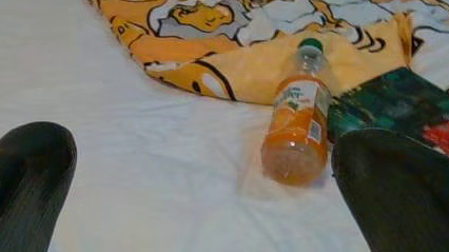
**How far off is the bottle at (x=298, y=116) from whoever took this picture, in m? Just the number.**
0.370

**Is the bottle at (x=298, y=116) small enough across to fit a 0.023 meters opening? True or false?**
False

